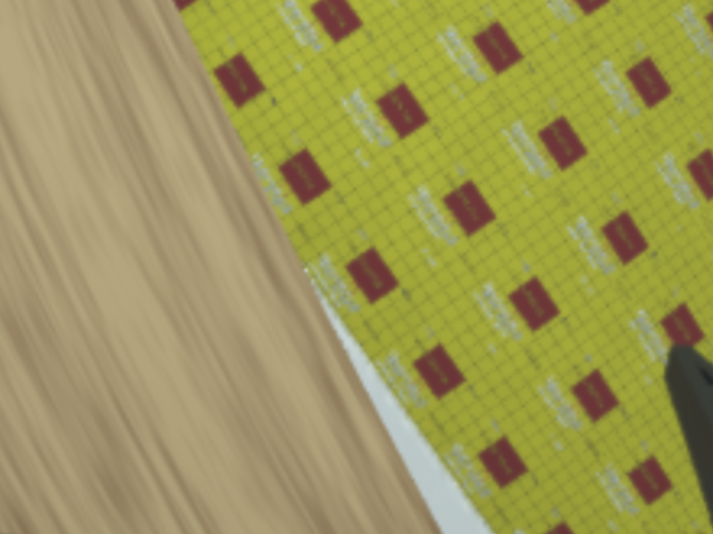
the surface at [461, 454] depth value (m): 1.213
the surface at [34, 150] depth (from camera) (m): 0.272
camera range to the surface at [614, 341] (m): 1.215
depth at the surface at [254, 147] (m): 1.188
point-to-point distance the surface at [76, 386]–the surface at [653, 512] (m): 1.148
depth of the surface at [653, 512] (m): 1.227
